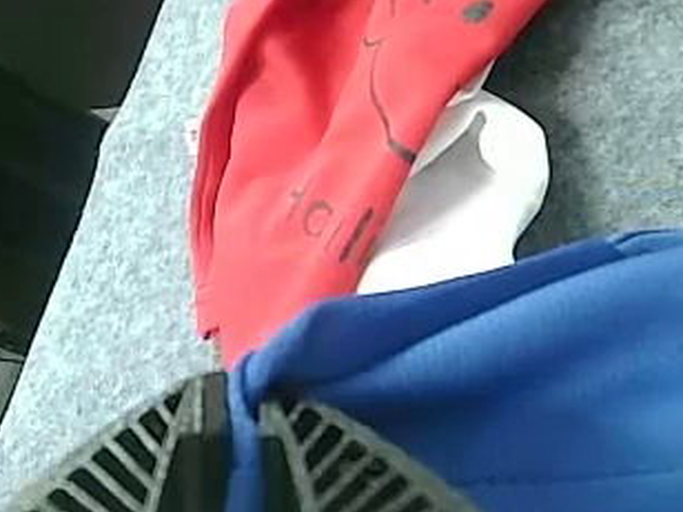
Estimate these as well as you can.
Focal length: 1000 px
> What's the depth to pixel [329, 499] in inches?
4.2 inches.
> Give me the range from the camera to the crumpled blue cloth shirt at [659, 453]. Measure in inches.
5.3 inches.
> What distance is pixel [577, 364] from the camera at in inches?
5.5 inches.
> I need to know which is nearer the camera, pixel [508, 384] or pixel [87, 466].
Pixel [87, 466].
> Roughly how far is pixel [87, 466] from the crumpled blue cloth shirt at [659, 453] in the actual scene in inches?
2.9 inches.
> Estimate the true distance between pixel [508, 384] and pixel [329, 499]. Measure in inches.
1.7 inches.
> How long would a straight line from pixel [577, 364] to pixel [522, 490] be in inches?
0.7 inches.
